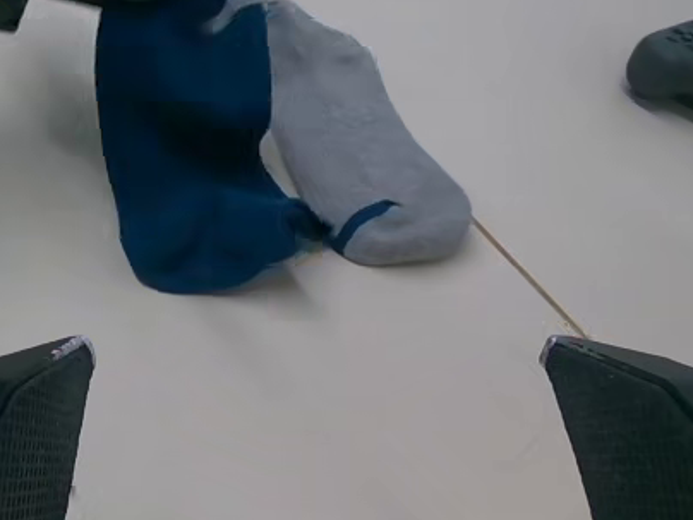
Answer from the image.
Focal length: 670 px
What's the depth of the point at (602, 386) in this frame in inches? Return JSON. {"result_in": 4}
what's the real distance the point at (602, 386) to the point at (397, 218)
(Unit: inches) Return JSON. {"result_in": 10}
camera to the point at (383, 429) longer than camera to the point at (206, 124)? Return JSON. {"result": false}
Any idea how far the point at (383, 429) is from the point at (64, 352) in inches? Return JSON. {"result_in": 8}
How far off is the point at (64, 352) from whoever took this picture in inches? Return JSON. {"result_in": 3}
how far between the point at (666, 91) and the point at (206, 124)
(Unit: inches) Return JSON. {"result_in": 13}
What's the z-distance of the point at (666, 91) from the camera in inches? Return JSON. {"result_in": 20}
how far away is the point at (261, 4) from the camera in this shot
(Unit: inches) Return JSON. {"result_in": 12}
